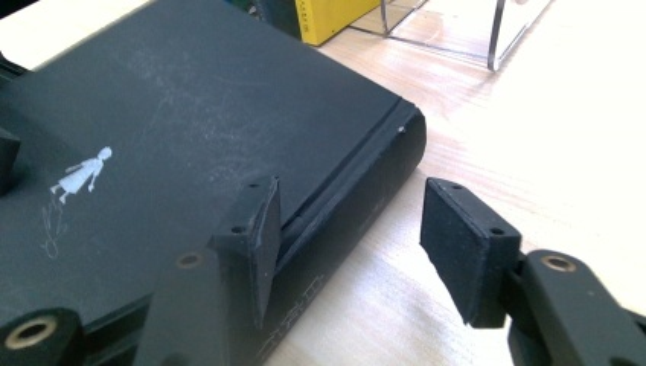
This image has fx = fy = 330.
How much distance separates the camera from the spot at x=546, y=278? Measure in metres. 0.060 metres
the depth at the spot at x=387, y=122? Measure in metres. 0.136 metres
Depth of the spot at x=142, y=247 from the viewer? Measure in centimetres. 10.5 centimetres
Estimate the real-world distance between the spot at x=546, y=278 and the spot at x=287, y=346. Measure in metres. 0.097 metres
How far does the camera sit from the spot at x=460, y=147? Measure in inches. 6.7 inches
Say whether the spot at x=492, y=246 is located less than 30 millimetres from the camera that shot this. no
